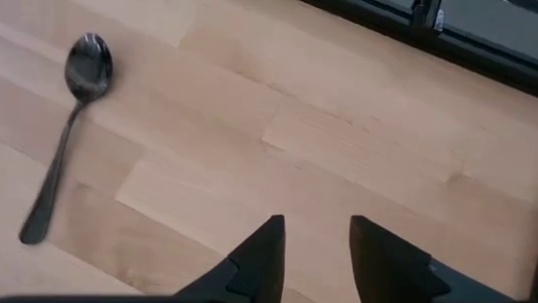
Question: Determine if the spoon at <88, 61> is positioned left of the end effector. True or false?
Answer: true

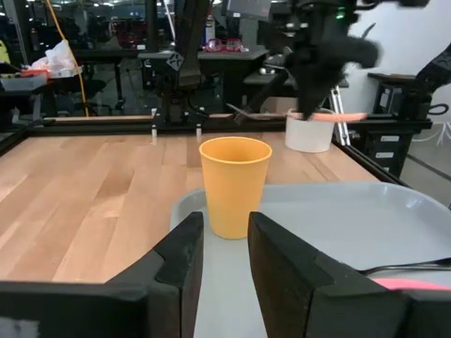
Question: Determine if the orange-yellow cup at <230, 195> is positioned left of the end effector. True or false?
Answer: false

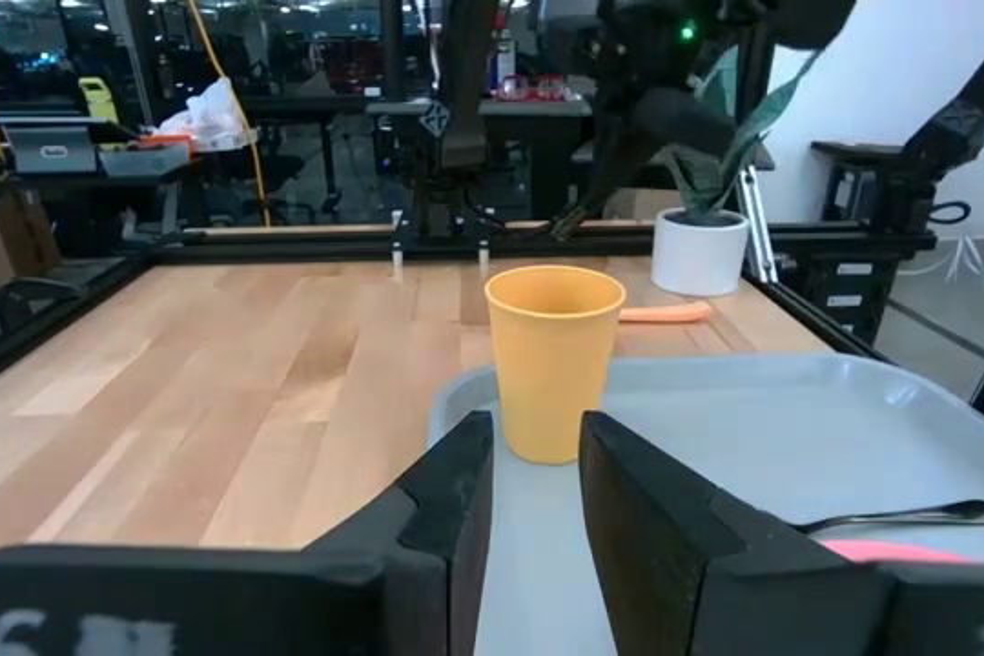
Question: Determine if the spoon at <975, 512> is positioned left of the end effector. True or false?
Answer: false

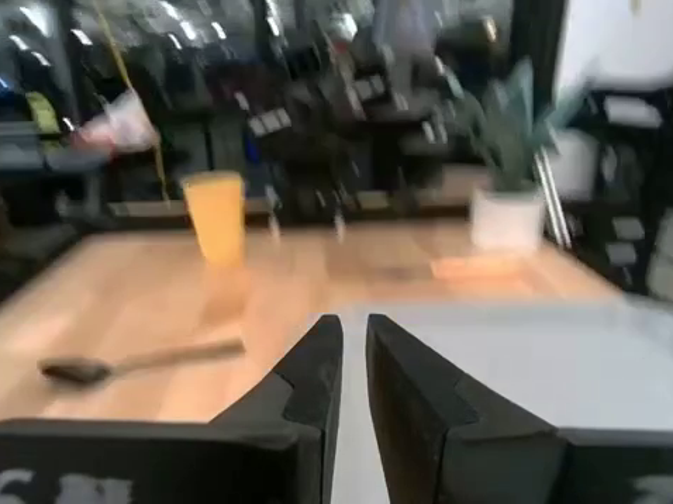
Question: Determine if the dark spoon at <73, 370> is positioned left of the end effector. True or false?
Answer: true

